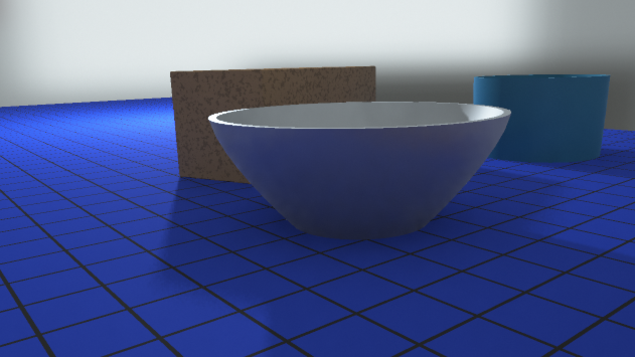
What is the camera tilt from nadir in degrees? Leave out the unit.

78

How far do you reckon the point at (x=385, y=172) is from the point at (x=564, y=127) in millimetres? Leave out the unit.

321

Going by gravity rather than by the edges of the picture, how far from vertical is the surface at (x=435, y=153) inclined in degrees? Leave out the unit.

27

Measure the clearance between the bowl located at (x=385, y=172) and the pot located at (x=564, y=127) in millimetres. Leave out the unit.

158

